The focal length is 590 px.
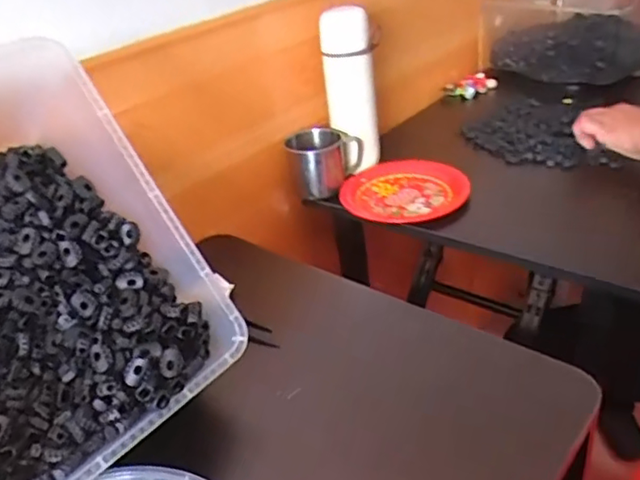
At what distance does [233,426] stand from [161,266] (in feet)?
0.67

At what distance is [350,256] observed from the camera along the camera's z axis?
0.91m

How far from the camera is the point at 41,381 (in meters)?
0.44

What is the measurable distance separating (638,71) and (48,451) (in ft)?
3.81

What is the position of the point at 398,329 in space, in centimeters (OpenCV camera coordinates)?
(8.0, 9.0, 59.5)

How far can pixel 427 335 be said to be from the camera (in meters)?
0.58

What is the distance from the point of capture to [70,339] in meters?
0.46

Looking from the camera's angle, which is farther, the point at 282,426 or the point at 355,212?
the point at 355,212

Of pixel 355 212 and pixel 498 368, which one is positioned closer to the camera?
pixel 498 368

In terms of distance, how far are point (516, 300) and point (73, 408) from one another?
2.143ft

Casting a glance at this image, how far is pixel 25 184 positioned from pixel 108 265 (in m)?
0.10

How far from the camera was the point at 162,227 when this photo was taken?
1.602ft

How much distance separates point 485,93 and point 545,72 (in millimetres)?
120

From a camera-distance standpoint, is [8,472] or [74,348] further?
[74,348]

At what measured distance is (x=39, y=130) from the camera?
0.55 meters

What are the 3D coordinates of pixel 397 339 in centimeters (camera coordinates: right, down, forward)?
(7.8, 10.0, 59.2)

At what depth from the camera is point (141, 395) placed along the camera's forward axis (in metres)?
0.44

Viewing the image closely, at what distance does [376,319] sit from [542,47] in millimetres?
770

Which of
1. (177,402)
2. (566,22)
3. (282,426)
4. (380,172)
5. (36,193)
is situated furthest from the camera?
(566,22)

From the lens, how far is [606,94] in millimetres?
1092

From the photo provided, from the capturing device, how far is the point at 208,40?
2.327 ft

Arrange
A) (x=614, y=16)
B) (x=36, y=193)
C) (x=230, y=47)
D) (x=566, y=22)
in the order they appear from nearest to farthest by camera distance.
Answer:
(x=36, y=193) < (x=230, y=47) < (x=614, y=16) < (x=566, y=22)

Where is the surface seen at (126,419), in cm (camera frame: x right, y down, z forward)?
(-14.2, 13.1, 43.1)
